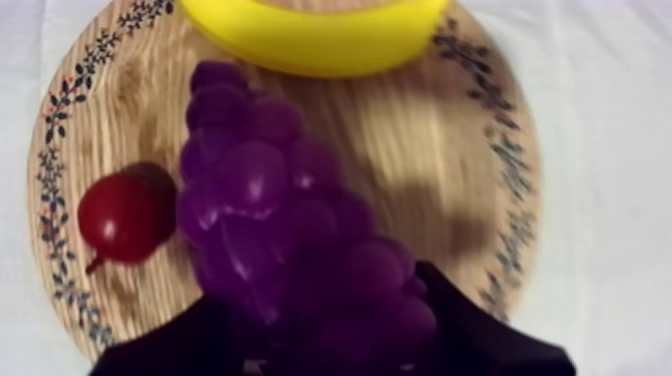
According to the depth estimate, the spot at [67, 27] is 179 millimetres from the camera.
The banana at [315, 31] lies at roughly 164 millimetres from the camera.
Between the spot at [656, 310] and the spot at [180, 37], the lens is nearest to the spot at [180, 37].
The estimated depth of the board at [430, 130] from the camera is 201 millimetres.
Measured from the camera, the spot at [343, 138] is 200 millimetres away.
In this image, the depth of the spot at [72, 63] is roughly 175 millimetres.
